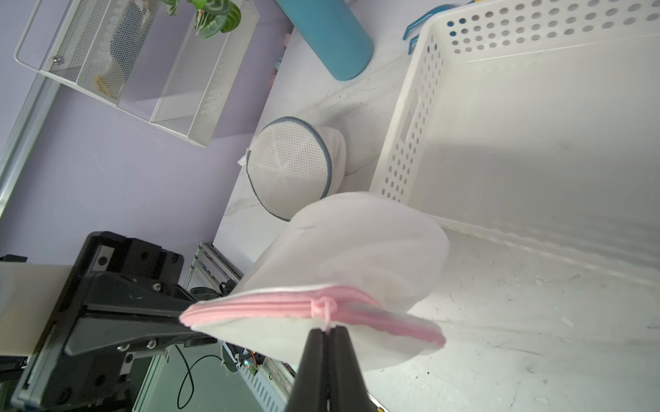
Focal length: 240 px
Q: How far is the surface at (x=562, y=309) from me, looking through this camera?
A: 0.244 meters
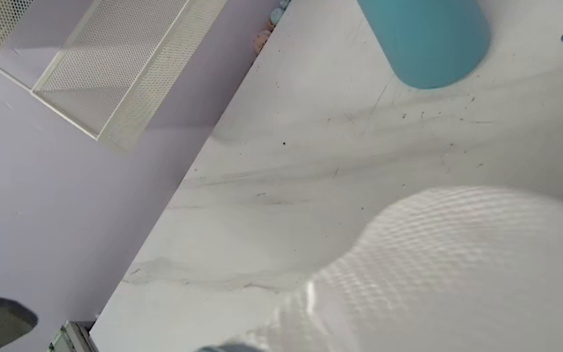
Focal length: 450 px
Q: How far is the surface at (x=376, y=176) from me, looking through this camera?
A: 0.475 meters
